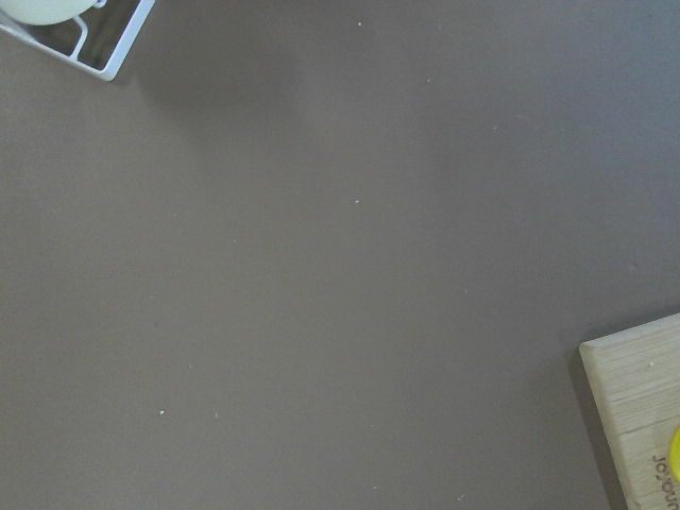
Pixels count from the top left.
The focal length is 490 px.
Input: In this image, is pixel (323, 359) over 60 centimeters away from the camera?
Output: No.
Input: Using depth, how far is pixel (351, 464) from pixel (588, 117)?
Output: ~30.4 centimeters.
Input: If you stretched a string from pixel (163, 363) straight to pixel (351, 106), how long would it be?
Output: ~22.6 centimeters.
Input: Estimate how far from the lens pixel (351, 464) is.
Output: ~34.3 centimeters.
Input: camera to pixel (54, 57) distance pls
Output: ~35.4 centimeters.
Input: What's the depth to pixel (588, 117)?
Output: ~36.5 centimeters.
